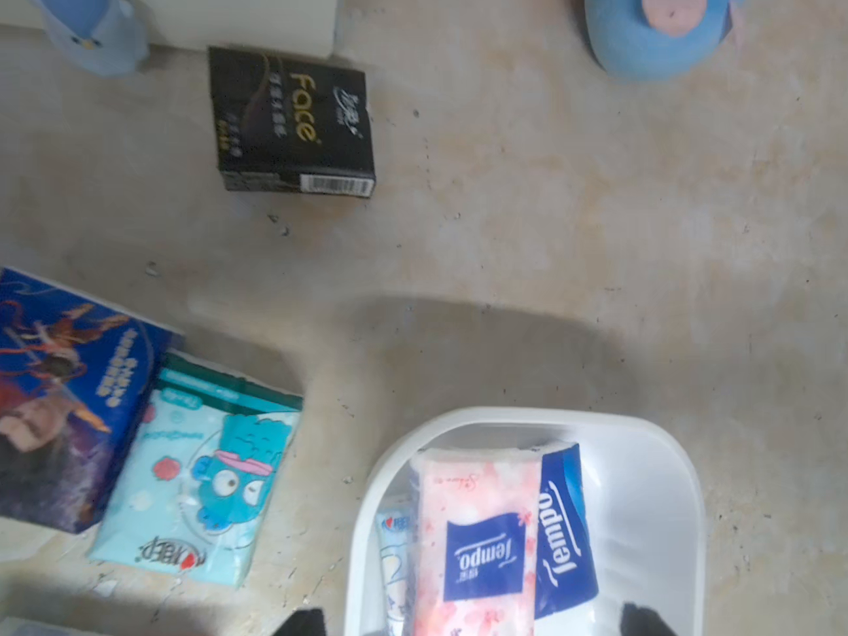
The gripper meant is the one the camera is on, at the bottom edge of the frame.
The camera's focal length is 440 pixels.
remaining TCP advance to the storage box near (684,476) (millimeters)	101
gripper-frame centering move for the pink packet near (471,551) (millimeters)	4 to the left, 38 down
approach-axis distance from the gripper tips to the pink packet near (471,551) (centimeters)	5.6
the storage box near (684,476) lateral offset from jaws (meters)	0.094 to the right
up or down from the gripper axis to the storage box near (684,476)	down
